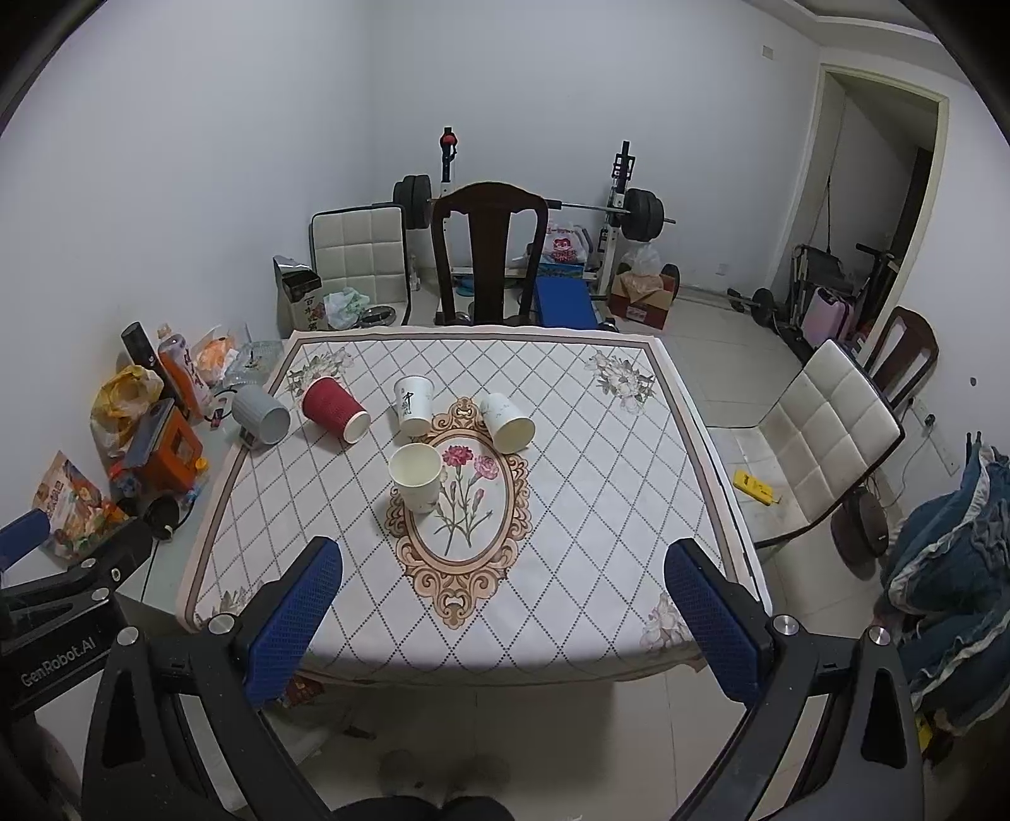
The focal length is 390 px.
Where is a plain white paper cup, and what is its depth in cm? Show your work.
Pixel: (510, 429)
Endpoints: (497, 393), (520, 450)
Size in pixels = √((520 − 497)² + (450 − 393)²) = 61 px
Real size ≈ 10.2 cm
Distance from the camera = focal length × real size ÷ size in pixels = 390 × 10.2 ÷ 61 = 65.2 cm
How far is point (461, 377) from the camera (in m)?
0.77
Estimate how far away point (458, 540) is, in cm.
53.6
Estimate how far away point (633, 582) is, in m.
0.50
